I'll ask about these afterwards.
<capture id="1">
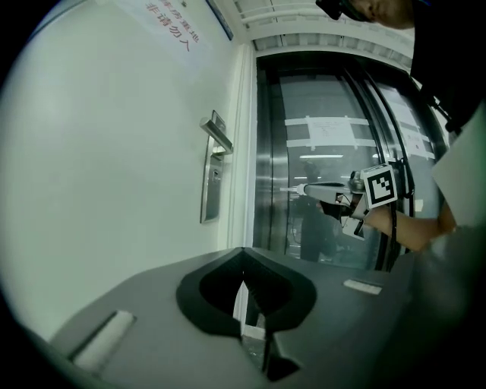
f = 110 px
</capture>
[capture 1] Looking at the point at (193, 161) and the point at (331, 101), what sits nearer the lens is the point at (193, 161).
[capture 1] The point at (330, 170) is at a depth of sixty centimetres.
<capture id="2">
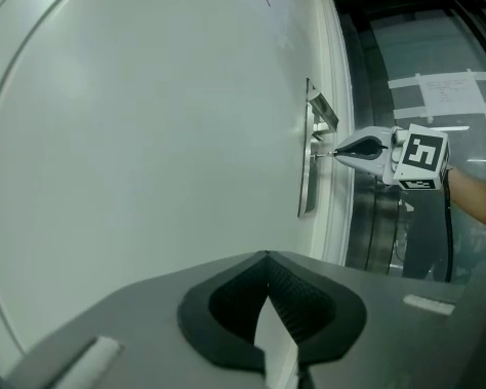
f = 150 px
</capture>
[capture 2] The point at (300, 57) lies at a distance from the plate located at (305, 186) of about thirty-one centimetres.
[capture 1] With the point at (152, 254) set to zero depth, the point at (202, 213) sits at twelve centimetres.
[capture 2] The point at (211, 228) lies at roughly eighteen centimetres from the camera.
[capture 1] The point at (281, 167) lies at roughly seventy centimetres from the camera.
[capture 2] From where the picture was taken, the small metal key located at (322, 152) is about thirty-three centimetres away.
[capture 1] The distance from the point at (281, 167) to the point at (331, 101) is seventy centimetres.
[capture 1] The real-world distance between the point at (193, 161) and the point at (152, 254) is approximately twenty-one centimetres.
